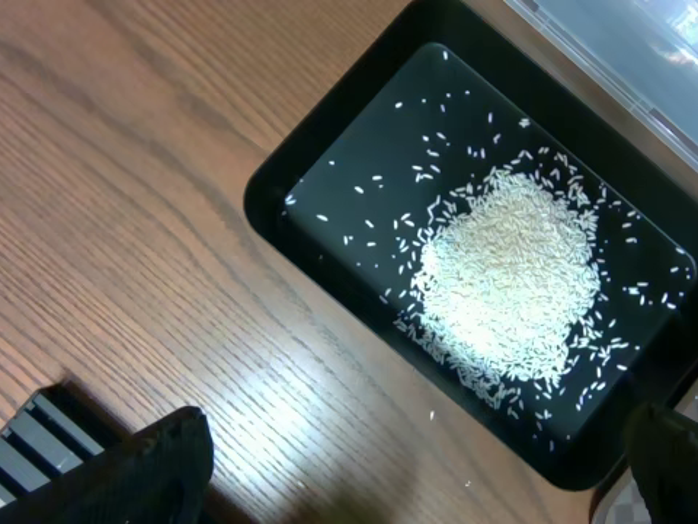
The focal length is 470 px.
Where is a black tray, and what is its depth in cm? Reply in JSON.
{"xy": [436, 56], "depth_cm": 32.2}
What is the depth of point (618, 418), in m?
0.30
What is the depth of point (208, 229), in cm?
30.8
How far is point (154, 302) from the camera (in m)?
0.30
